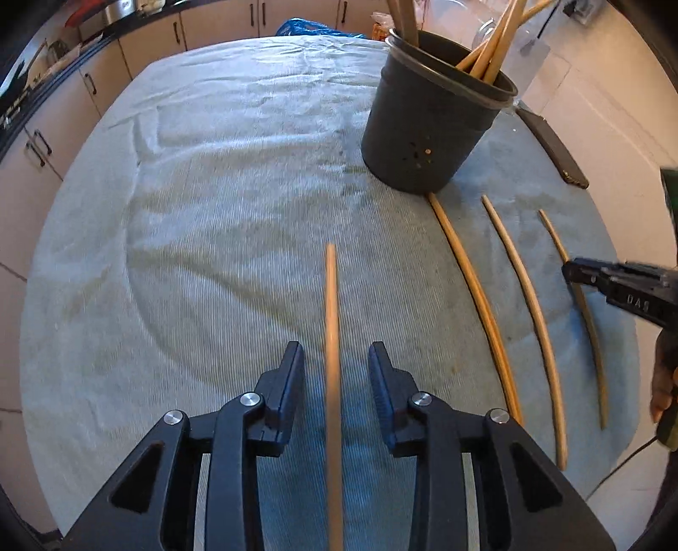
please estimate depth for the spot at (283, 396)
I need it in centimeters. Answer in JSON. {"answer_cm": 8.3}
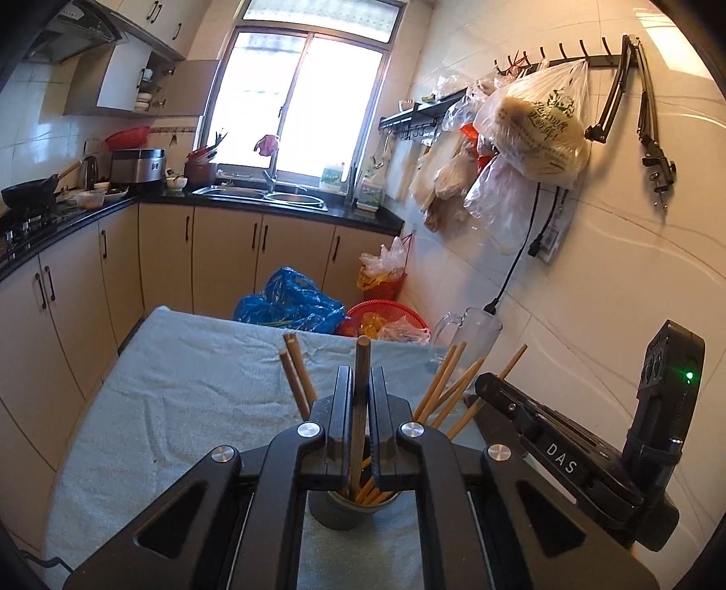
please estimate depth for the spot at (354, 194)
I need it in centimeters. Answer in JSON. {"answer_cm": 172.6}
